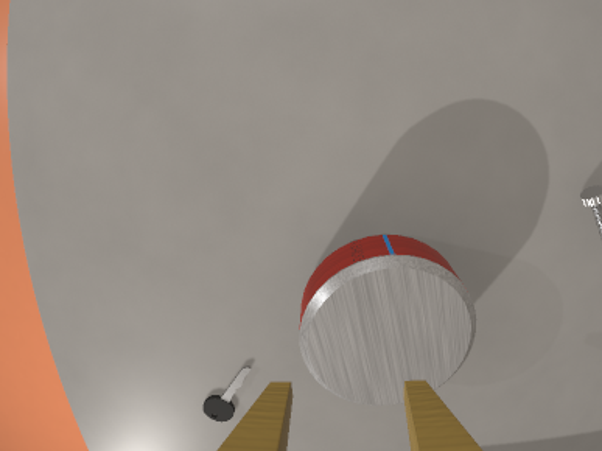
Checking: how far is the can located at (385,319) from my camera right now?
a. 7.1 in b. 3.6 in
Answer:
a. 7.1 in
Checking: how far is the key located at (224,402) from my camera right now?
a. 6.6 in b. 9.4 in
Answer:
b. 9.4 in
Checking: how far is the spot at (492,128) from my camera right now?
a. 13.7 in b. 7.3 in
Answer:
b. 7.3 in
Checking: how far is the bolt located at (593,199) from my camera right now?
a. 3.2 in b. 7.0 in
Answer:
b. 7.0 in
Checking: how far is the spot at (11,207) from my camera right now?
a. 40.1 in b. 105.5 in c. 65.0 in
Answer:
a. 40.1 in
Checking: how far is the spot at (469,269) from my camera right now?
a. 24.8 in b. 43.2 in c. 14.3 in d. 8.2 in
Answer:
d. 8.2 in
